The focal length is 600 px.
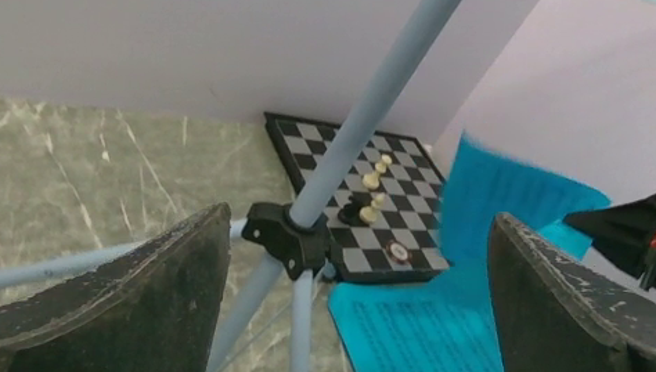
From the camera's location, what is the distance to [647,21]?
838 mm

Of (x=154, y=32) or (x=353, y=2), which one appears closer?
(x=154, y=32)

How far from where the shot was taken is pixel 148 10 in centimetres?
70.8

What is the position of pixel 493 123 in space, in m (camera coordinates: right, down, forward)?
(0.298, -0.112, 1.050)

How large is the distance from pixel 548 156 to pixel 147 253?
94.1cm

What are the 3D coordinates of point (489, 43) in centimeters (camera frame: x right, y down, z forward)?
(28.3, -25.0, 101.4)

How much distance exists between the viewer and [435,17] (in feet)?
1.017

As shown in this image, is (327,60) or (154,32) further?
(327,60)

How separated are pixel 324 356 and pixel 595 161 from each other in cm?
53.6

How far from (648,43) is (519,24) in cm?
23.4

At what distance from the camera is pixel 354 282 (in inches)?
28.89

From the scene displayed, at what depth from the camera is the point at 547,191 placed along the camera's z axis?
564mm

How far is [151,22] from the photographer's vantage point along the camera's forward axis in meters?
0.722

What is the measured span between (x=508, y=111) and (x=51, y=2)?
28.36 inches

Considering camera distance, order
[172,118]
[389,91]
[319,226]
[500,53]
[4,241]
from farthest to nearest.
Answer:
[500,53] → [172,118] → [4,241] → [319,226] → [389,91]

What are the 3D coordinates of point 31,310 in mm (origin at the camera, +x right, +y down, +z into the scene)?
(-41, 17, 87)

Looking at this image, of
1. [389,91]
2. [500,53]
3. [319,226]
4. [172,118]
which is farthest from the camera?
[500,53]

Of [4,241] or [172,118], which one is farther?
[172,118]

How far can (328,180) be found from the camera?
38.4cm

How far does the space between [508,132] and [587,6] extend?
0.807 feet

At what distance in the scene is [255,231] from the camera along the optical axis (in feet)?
1.340

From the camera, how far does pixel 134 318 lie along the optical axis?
9.6 centimetres

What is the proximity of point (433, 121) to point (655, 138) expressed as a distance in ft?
1.297
